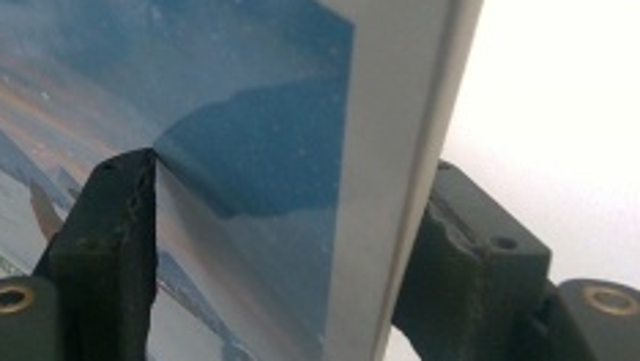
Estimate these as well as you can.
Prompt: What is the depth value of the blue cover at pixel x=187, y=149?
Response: 86 millimetres

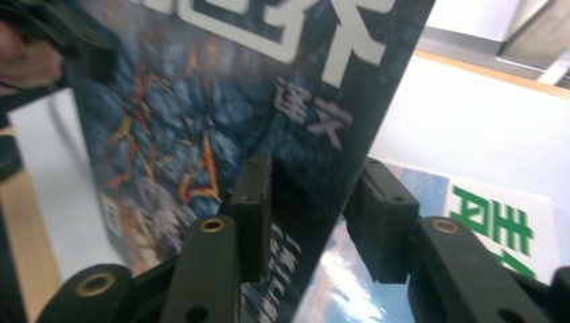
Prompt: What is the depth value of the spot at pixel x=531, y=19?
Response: 1621 millimetres

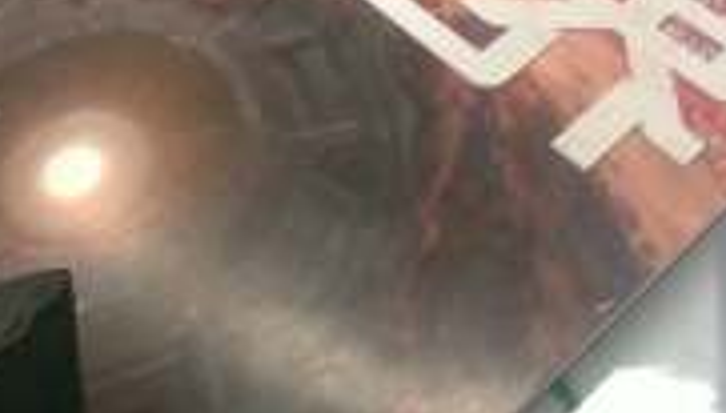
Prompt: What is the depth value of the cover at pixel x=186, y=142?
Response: 121 millimetres

